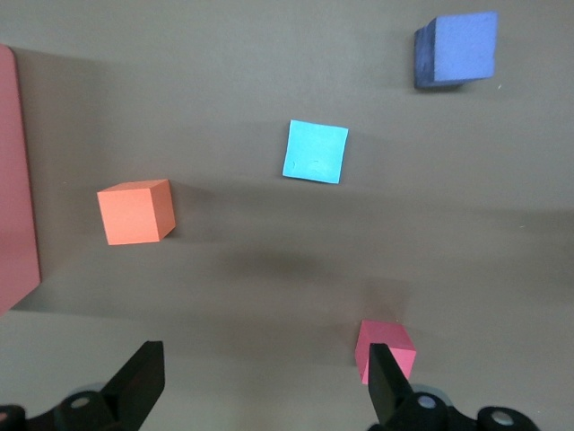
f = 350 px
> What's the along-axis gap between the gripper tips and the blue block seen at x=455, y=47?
19.2 cm
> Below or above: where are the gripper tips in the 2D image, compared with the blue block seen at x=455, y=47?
Below
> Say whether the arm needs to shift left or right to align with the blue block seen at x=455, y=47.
Right
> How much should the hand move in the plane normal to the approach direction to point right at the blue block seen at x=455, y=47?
17.1 cm to the right, then 21.4 cm up
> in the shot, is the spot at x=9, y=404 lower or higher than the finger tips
Lower
